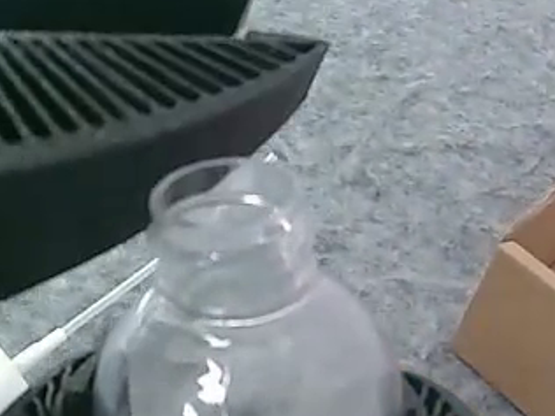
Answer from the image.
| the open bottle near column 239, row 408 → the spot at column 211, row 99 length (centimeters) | 4.3 |
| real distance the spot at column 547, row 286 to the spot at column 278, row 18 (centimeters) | 21.0 |
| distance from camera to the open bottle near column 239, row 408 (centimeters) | 11.0 |
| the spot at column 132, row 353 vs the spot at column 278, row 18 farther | spot at column 278, row 18 |
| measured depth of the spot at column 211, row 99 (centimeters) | 10.0 |
